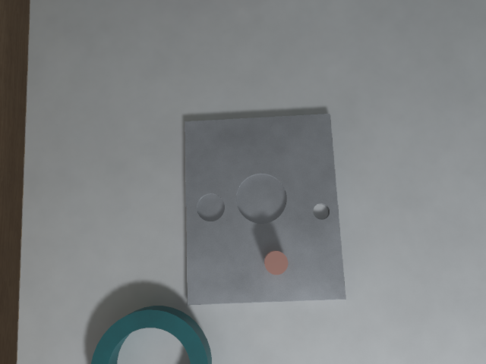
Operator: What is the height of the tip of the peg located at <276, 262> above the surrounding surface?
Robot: About 0.027 m
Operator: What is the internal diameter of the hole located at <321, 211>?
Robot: About 0.016 m
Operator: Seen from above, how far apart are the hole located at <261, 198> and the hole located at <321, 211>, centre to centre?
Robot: About 0.060 m
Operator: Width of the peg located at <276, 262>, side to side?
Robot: About 0.021 m
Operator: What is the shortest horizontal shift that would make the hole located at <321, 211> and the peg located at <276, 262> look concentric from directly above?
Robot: About 0.067 m
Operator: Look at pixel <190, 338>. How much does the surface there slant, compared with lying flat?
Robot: About 0°
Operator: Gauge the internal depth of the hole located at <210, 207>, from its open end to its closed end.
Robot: About 0.005 m
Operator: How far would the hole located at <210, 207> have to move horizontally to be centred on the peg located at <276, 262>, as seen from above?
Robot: About 0.082 m
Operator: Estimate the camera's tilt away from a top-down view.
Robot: About 10°
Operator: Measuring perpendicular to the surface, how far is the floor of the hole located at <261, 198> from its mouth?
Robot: About 0.005 m
